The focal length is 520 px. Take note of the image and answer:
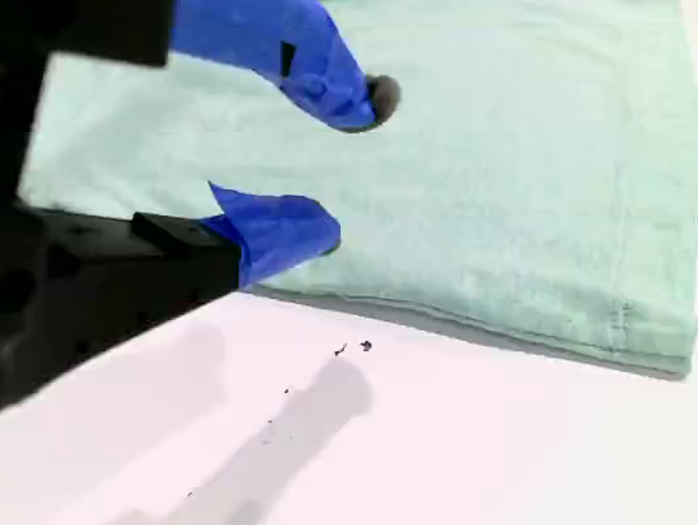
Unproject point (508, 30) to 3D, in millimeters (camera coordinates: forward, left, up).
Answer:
(202, -63, 92)

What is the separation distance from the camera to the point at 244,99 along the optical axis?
19.1 cm

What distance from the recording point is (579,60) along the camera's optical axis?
18.0 cm

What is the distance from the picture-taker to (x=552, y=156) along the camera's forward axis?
5.83 inches

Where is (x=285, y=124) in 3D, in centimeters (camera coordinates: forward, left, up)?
(17.8, 2.2, 4.8)

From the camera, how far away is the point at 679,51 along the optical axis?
175 mm

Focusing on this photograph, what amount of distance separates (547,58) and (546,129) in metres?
0.044

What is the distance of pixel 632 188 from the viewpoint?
0.135m

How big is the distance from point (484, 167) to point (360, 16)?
0.119 m

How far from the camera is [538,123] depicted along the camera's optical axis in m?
0.159

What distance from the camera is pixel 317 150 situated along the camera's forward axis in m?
0.166

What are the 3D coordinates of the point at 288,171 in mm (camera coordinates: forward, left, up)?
(162, 19, 28)

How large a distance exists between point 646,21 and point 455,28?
7.2cm

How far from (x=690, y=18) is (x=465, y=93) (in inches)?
3.78

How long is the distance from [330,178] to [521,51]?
94 millimetres

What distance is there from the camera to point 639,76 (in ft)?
0.554

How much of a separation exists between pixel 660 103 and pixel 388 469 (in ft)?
0.463

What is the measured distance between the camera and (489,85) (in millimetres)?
177
